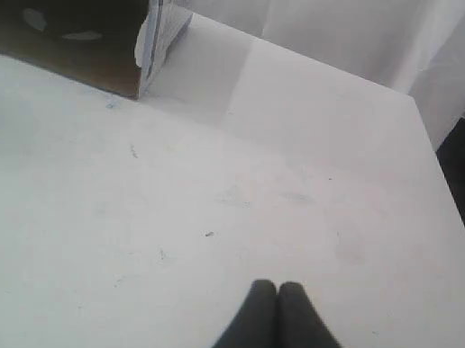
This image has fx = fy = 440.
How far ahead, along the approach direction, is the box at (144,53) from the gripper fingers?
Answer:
325 mm.
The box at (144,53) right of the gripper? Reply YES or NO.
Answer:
NO.
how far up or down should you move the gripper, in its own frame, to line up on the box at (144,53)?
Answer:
53 mm up.
